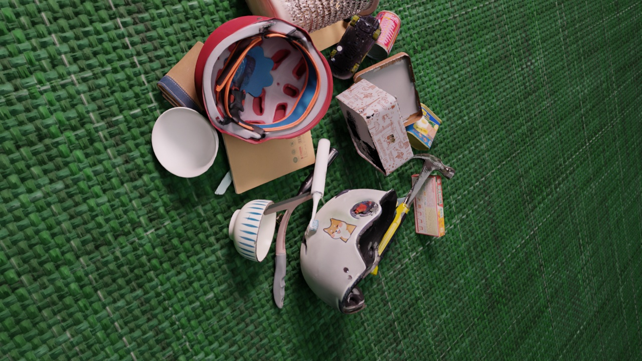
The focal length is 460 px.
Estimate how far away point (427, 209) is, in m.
1.168
